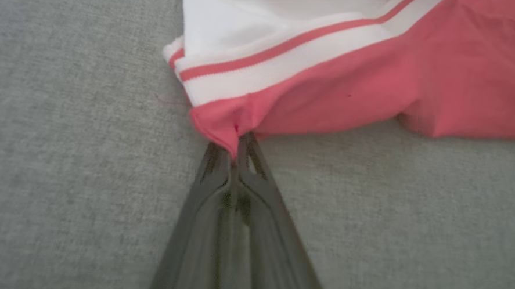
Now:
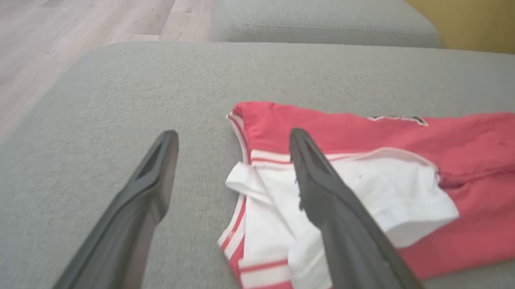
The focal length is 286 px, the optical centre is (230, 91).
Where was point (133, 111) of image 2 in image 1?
out of view
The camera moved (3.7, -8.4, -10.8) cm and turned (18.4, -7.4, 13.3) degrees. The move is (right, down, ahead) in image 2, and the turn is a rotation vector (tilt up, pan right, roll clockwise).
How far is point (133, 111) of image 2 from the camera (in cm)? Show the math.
Same point in image 1: out of view, so can't triangulate
Depth by eye ≈ 33.4 cm
